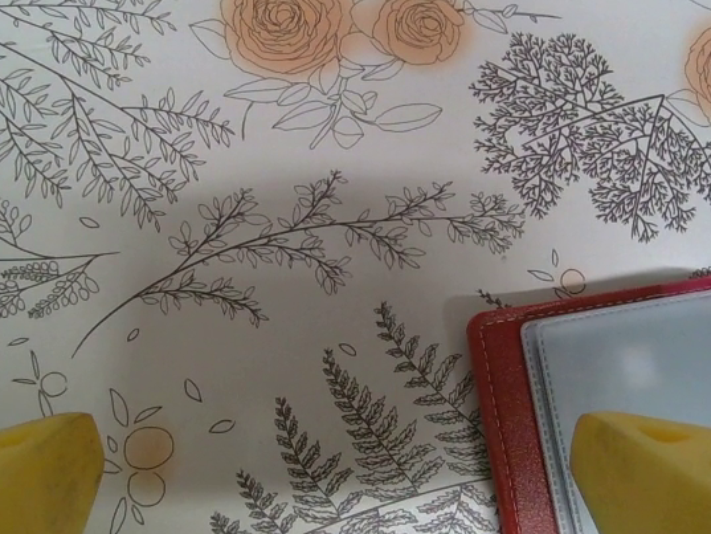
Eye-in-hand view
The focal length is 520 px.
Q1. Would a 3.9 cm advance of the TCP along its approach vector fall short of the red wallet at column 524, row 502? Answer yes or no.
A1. no

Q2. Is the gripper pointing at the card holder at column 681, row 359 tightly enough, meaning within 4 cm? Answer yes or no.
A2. no

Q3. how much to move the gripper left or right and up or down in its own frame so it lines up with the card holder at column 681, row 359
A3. right 9.4 cm and down 2.2 cm

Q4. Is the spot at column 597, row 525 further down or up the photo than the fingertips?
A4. down

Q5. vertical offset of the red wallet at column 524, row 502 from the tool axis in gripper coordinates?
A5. down 4.7 cm

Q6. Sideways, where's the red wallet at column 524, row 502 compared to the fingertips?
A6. right 4.5 cm

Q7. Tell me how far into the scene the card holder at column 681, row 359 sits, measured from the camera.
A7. 14.7 cm

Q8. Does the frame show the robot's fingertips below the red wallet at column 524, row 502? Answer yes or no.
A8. no

